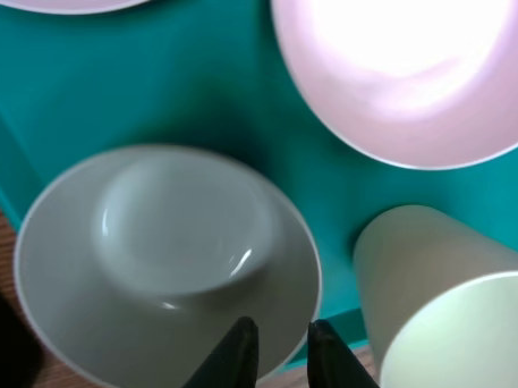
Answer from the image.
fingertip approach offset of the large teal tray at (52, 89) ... 10.0 centimeters
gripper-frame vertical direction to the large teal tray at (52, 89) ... up
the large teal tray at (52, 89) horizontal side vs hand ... left
